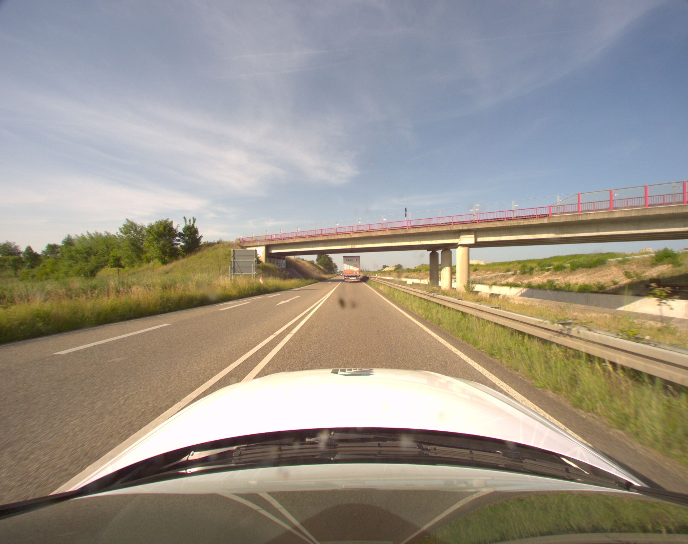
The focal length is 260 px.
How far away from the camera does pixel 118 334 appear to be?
6.81 m

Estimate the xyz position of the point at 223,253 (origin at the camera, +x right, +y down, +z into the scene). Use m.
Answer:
(-19.10, -2.60, 39.34)

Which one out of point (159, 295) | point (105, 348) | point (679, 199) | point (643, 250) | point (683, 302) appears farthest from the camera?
point (643, 250)

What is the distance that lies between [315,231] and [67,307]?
30.3m

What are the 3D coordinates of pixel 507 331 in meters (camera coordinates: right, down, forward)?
(3.40, 1.29, 5.51)

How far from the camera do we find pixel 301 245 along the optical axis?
4001 centimetres

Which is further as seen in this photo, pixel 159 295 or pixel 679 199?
pixel 679 199

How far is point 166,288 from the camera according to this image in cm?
1226

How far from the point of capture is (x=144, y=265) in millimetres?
45316

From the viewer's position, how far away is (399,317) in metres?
8.90

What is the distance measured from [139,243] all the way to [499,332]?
6070 cm

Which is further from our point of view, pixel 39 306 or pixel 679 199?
pixel 679 199

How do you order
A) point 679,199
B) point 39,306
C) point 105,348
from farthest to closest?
point 679,199, point 39,306, point 105,348

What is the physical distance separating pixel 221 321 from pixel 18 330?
472 centimetres

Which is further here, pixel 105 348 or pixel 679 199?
pixel 679 199

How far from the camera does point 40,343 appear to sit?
611 cm

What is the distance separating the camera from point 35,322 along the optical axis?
7.04 metres

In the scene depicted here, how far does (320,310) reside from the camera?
10635mm

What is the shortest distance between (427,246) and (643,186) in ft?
64.4

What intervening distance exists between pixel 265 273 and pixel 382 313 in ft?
93.9

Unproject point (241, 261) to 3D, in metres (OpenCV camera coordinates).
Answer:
(-9.24, -0.79, 22.15)

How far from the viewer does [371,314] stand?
961 centimetres

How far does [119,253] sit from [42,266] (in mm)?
47233
